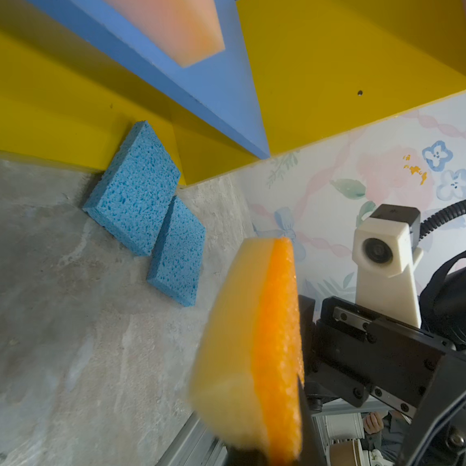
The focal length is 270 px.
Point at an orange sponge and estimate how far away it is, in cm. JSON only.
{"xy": [245, 410], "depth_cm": 5.9}
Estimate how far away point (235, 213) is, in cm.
59.1
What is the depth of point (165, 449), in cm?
27.2
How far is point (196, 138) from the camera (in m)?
0.388
